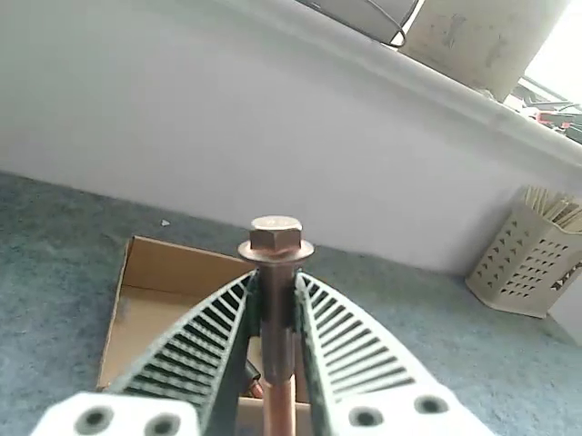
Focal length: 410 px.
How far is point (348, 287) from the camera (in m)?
0.52
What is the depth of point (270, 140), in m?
0.48
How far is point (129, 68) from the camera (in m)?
0.41
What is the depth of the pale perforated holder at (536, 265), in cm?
62.3
